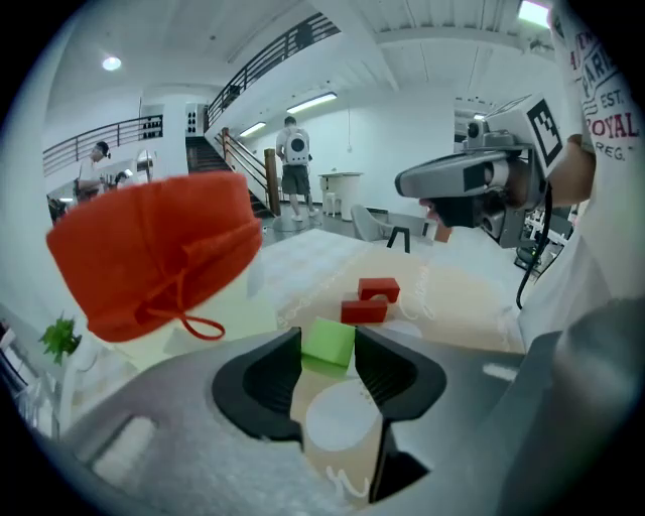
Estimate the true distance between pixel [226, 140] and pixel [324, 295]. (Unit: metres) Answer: about 4.89 metres
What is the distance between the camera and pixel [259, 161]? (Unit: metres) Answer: about 2.67 metres
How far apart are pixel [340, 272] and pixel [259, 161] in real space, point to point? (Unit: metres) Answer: about 3.32 metres
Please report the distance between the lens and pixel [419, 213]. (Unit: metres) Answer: about 2.55 metres
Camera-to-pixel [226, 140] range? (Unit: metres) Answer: about 3.04 metres
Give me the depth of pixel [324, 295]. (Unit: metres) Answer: about 0.26 metres
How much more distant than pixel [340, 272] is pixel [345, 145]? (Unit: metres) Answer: about 2.48 metres
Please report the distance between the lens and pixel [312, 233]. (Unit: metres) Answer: about 0.54 metres
